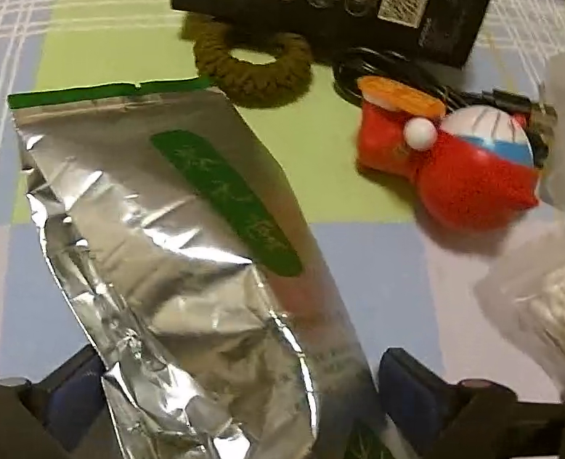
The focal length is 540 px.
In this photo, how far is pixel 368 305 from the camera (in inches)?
7.22

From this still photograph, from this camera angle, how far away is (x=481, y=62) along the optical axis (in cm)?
24.6

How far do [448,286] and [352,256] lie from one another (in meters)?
0.037

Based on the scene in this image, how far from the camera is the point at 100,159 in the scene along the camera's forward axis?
5.56 inches

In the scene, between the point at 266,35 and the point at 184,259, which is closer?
the point at 184,259

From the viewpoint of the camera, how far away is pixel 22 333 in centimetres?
16.1

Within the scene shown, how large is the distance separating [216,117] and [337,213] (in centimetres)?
5.8

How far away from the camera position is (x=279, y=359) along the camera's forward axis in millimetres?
124

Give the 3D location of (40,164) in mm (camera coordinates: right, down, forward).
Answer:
(-66, -18, 138)

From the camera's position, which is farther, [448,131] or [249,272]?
[448,131]

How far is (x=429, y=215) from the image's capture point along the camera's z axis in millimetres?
202

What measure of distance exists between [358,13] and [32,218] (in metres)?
0.147

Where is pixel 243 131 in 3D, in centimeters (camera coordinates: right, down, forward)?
(-1.2, -3.1, 17.1)

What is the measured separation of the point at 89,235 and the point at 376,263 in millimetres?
101

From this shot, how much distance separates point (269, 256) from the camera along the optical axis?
13.8 cm

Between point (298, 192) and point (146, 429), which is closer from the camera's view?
point (146, 429)

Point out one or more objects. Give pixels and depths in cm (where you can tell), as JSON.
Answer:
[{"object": "brown braided ring", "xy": [249, 71]}, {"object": "silver foil pouch", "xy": [176, 245], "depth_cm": 13.2}]

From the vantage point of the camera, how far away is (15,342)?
15.9 cm
